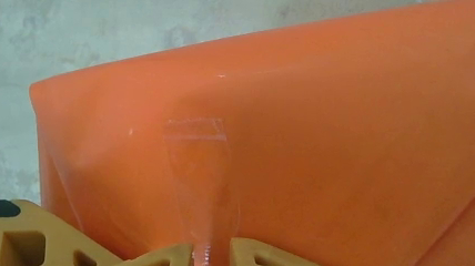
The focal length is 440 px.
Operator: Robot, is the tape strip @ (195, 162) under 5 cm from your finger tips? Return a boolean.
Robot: true
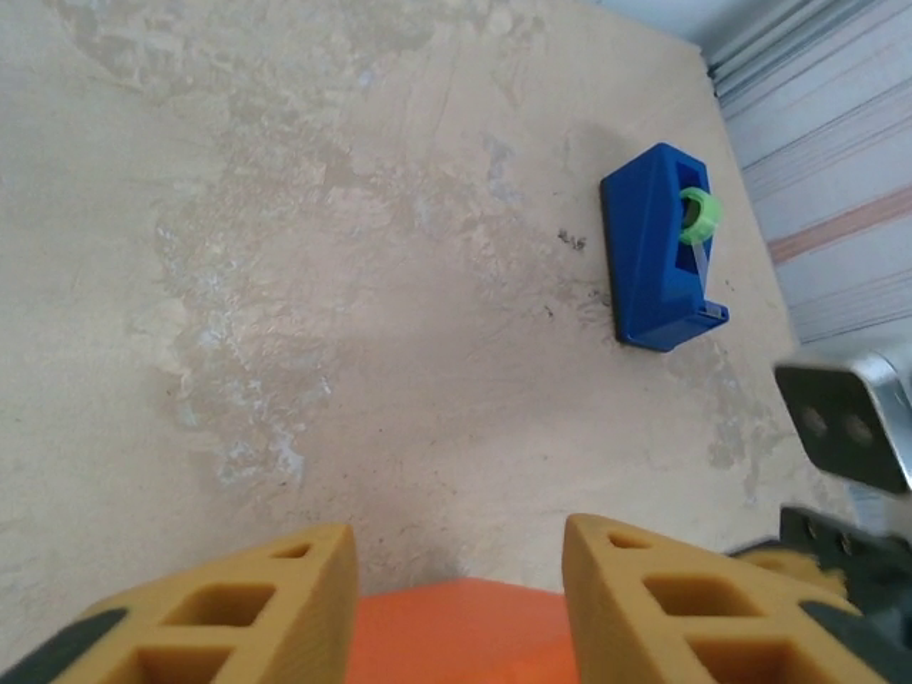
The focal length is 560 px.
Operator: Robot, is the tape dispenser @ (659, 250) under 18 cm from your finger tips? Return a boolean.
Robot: false
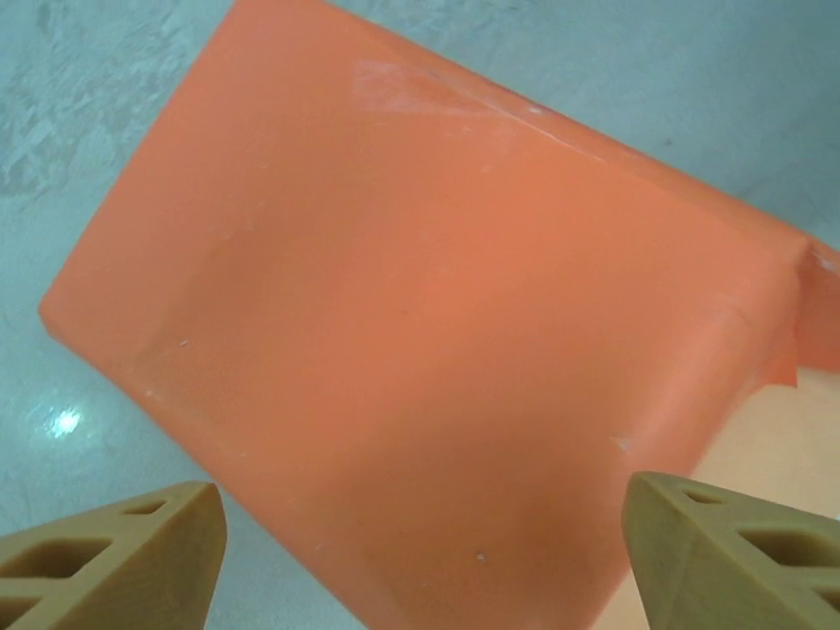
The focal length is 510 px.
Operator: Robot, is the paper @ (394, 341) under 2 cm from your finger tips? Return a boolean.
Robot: false
